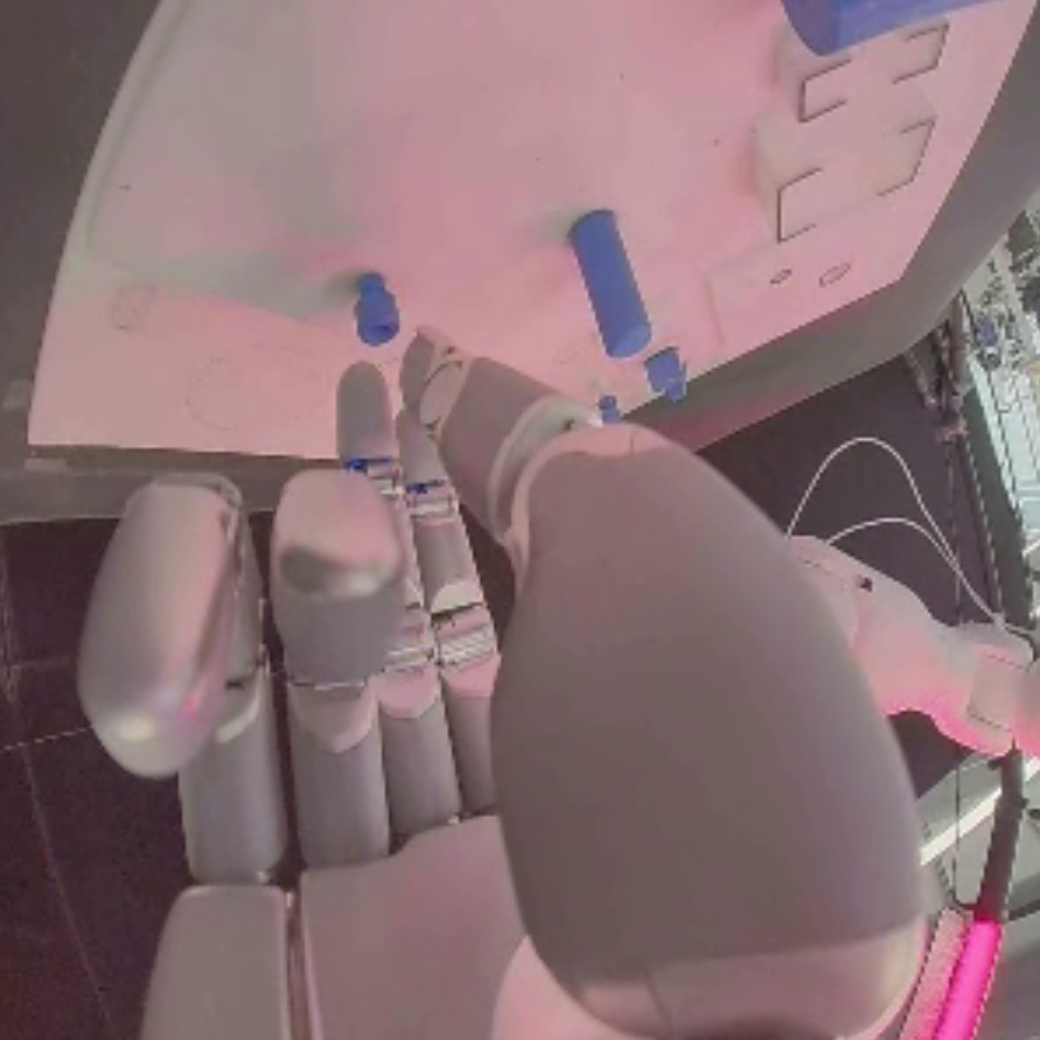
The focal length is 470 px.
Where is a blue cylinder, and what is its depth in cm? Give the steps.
Location: (604, 260)
Edge pixels: (587, 213), (634, 356)
Apparent span = √((634 − 587)² + (356 − 213)²) = 151 px
True span ≈ 4.4 cm
Distance = focal length × true span / apparent span = 470 × 4.4 / 151 = 13.7 cm
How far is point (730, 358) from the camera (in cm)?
35.8
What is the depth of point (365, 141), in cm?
10.1
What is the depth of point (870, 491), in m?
0.654
